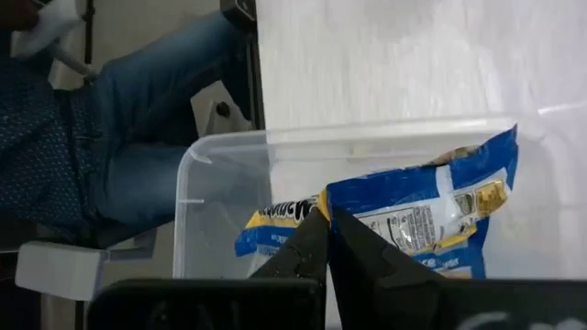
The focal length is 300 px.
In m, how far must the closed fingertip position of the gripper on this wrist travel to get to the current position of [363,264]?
0.04

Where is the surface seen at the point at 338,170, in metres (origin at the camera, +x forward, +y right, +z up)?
(0.350, 0.052, -0.004)

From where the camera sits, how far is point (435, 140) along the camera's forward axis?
0.31m

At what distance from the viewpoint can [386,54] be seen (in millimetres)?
345

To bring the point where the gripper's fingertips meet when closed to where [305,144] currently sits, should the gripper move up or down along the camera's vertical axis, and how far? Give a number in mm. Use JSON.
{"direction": "up", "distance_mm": 47}

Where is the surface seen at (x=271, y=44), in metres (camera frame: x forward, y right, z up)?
(0.413, -0.032, 0.171)

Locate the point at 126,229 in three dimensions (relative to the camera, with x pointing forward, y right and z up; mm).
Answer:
(769, -441, -163)

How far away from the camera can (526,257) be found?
0.27 meters

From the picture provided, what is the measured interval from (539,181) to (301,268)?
0.30 metres

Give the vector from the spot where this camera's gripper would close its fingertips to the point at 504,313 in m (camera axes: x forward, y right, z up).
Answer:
(-0.074, 0.015, 0.001)

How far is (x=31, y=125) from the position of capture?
57.6cm

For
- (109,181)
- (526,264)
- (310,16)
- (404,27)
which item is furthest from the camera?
(109,181)

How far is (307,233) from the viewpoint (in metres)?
0.08

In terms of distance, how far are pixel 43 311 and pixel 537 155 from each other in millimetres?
1945

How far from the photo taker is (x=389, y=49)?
0.34m

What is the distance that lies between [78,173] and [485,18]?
77.0cm

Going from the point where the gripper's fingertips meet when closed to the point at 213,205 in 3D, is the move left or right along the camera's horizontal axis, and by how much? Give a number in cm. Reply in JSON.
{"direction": "left", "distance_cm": 8.5}

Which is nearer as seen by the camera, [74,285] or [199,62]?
[74,285]

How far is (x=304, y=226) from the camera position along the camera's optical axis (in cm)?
8.6

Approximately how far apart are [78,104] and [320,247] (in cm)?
80.1

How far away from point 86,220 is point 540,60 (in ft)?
2.75

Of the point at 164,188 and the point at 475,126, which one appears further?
the point at 164,188

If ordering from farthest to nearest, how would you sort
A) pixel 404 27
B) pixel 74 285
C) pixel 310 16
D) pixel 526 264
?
pixel 74 285, pixel 310 16, pixel 404 27, pixel 526 264

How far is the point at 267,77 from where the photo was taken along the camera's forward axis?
40.9 cm

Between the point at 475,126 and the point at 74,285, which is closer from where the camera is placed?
the point at 475,126

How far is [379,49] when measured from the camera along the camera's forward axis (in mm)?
348

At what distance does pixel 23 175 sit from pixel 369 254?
2.440ft
